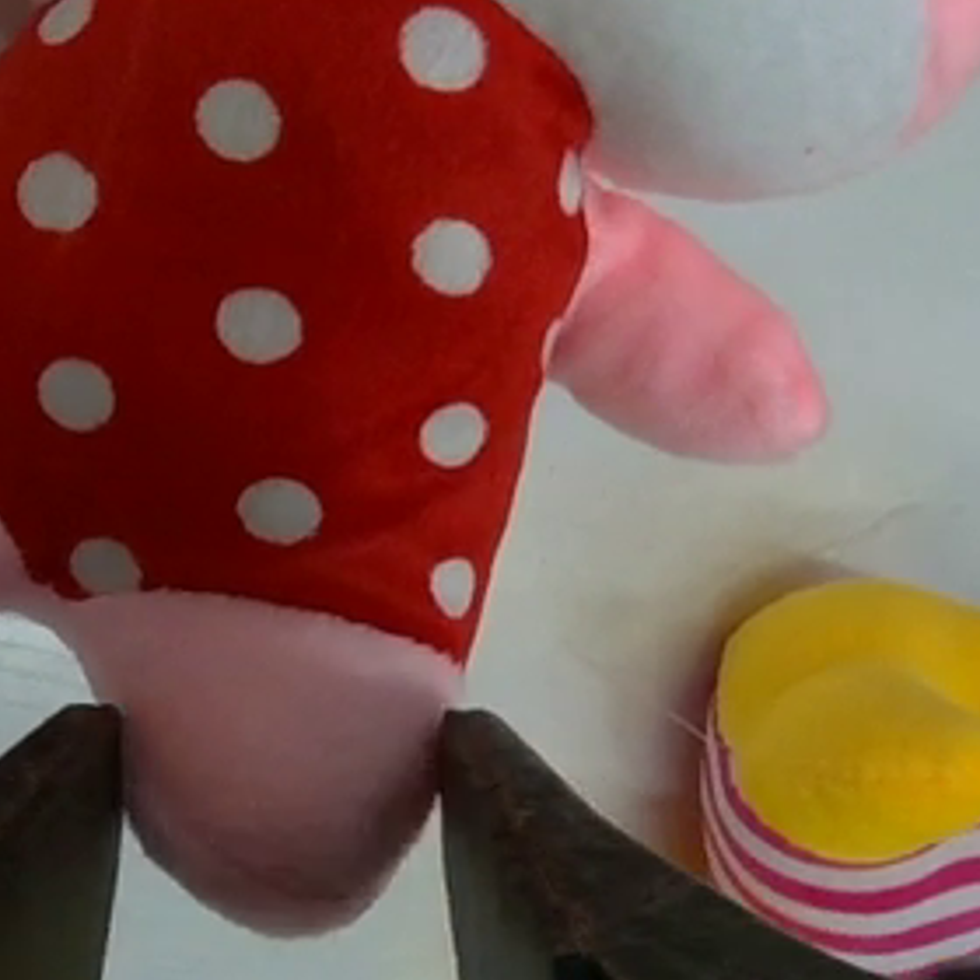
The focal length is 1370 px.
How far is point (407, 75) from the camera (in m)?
0.130
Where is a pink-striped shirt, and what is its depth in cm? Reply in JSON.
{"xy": [925, 911], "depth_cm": 28.2}
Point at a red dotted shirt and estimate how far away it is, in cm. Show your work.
Position in the image: (225, 274)
Opposite edges: (30, 563), (538, 42)
Size in pixels = sqrt((538 - 30)^2 + (563 - 42)^2) = 728 px
Physical size: about 7.3 cm
Distance from the camera = focal length * physical size / size in pixels = 1370 * 7.3 / 728 = 13.7 cm
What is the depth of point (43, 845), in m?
0.109
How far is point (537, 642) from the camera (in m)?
0.282
